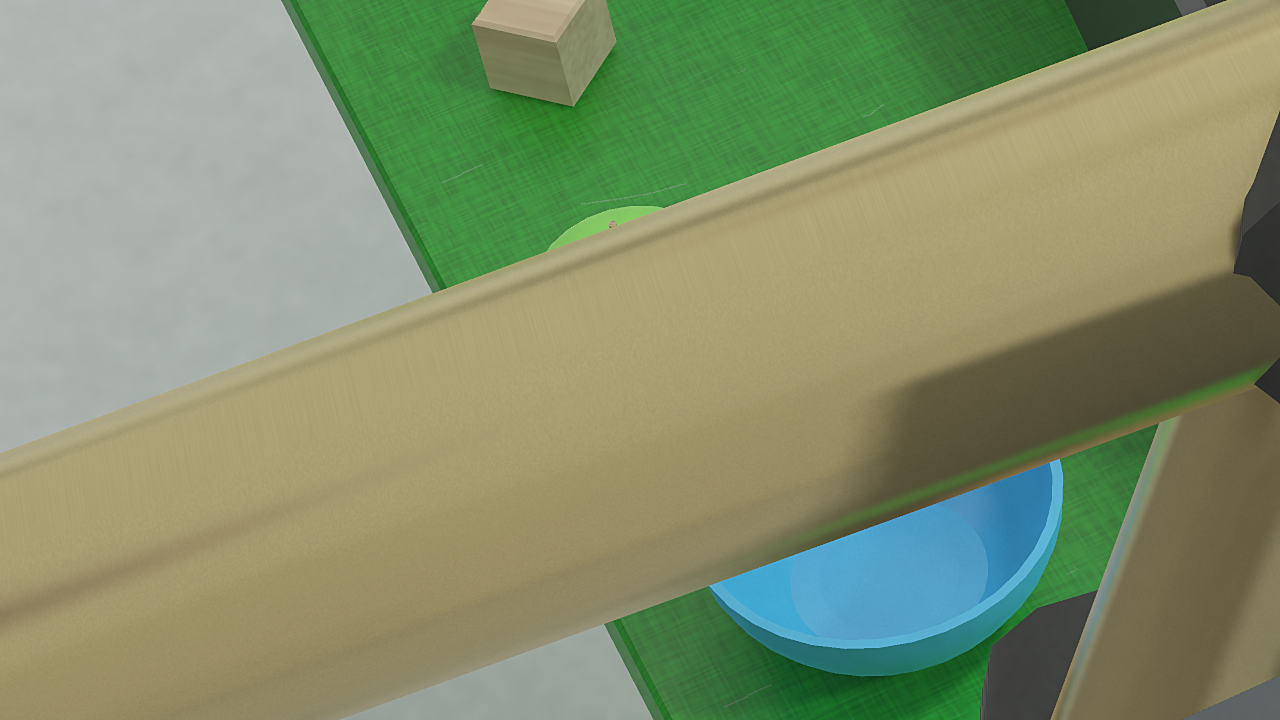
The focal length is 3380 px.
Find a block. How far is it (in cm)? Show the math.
Position in the image: (544, 46)
Opposite edges: (480, 53), (608, 53)
Size in pixels = 608 - 480 = 128 px
Physical size ≈ 4.5 cm
Distance from the camera = focal length × physical size / size in pixels = 3380 × 4.5 / 128 = 118.8 cm
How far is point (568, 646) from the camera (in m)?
2.203
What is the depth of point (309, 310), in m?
2.450
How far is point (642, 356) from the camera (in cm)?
50.5
